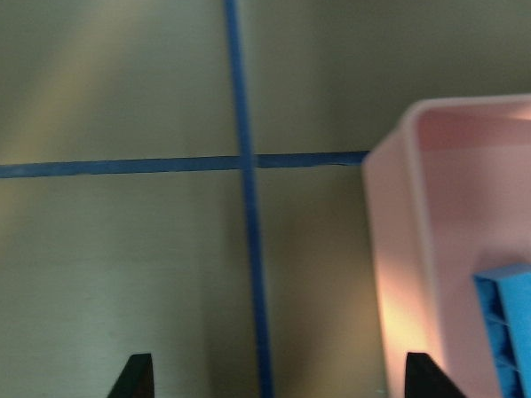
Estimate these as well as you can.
remaining fingertip advance to the blue block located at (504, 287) (centimetres)	11.3
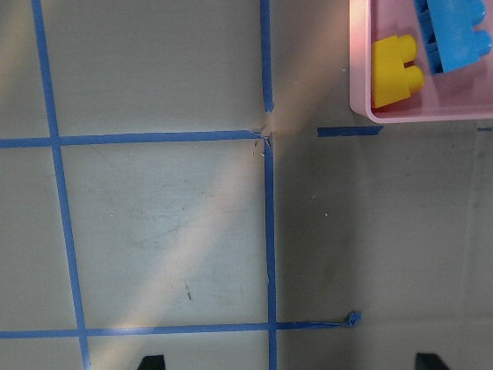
remaining fingertip advance to the blue block located at (454, 46) (centimetres)	27.1
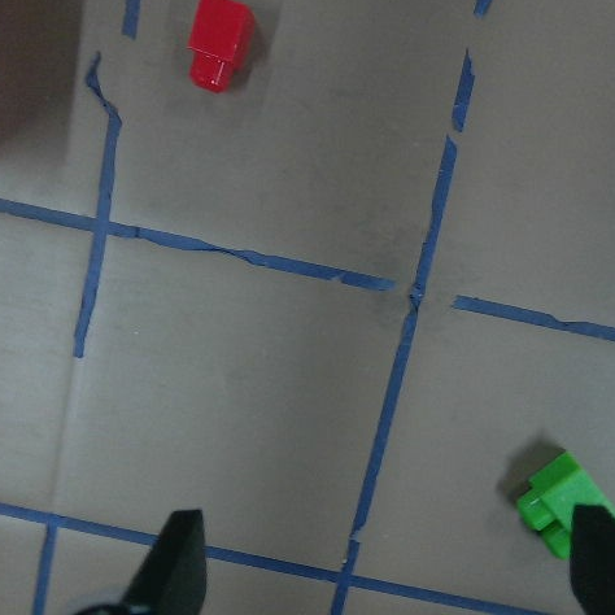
remaining fingertip advance to the red block (centimetres)	25.3
